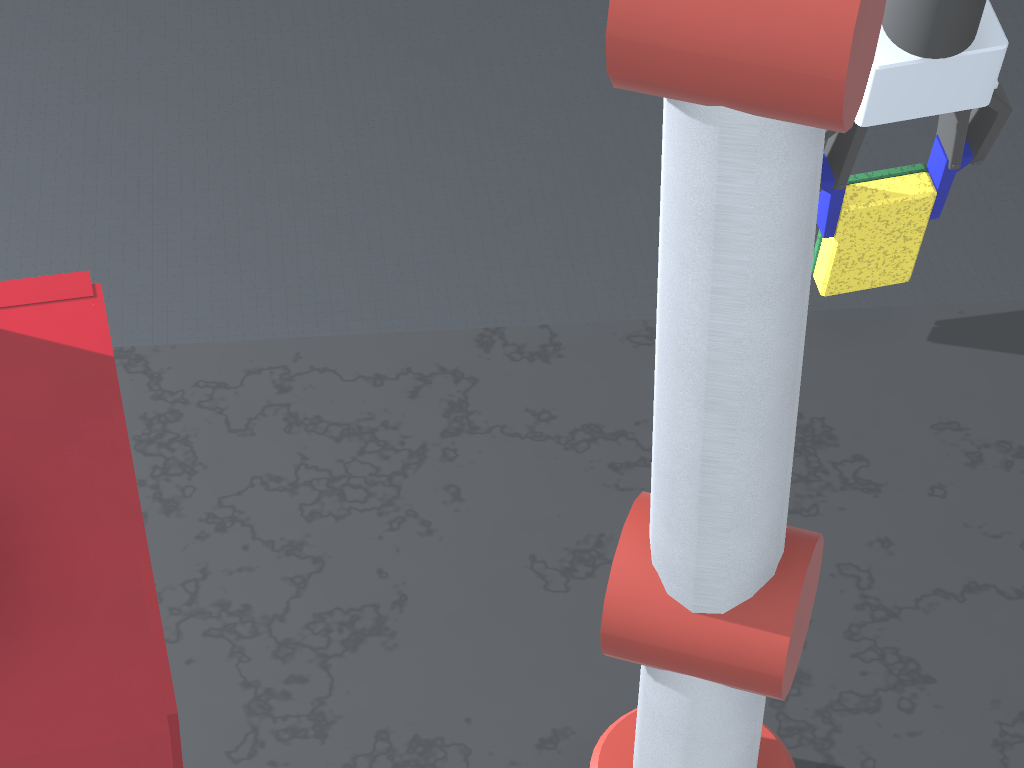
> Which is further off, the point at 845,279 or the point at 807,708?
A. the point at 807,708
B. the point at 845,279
B. the point at 845,279
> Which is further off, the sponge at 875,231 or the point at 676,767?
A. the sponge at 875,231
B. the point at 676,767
A. the sponge at 875,231
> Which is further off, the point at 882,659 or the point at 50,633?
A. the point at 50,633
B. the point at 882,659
B. the point at 882,659
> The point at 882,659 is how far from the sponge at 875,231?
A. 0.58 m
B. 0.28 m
B. 0.28 m
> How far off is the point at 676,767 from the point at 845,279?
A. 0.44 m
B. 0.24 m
A. 0.44 m
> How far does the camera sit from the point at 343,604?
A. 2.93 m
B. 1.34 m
B. 1.34 m
